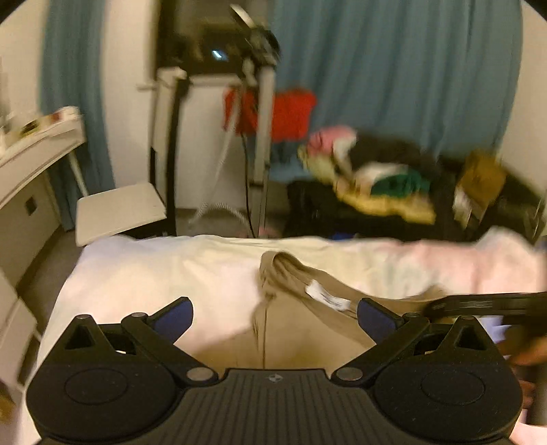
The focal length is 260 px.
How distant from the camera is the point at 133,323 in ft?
0.274

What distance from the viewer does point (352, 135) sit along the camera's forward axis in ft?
3.258

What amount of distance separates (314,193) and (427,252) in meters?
0.605

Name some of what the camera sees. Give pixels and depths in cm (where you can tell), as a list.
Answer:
- white desk (31, 161)
- white metal rack (263, 120): 76.6 cm
- beige garment (290, 328): 26.2 cm
- white bedsheet (154, 270)
- white chair (120, 208): 94.0 cm
- red cloth (290, 113): 88.8 cm

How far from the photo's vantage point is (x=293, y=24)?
2.826 feet

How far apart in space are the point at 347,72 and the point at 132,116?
129.5 centimetres

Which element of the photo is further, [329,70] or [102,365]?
[329,70]

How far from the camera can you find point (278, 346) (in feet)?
0.809

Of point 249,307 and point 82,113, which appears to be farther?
point 82,113

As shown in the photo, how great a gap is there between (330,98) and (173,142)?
77.3 centimetres

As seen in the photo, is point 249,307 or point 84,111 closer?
point 249,307

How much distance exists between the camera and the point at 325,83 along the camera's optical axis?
1048mm

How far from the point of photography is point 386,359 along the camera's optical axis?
6.5cm

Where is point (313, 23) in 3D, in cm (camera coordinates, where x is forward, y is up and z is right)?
(85.7, 101.1, 16.7)

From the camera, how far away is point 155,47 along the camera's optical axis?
1.047m

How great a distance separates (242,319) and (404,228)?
0.803 m

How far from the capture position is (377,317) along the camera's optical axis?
0.108 meters

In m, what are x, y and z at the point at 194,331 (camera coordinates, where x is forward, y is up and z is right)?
(0.254, -0.099, -0.090)
